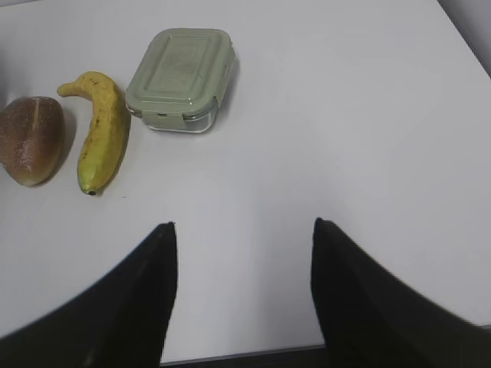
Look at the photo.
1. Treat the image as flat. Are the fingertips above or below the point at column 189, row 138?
In the image, the fingertips are below the point at column 189, row 138.
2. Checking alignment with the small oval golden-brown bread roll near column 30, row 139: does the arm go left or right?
Left, judging by the image.
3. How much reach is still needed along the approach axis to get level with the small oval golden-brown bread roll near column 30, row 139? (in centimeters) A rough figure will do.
About 29 centimeters, forward only.
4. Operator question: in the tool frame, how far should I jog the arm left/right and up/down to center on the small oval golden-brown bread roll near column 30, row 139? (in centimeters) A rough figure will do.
Shift 22 centimeters left and 6 centimeters down.
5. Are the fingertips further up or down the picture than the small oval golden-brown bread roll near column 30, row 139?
The fingertips are further down in the picture.
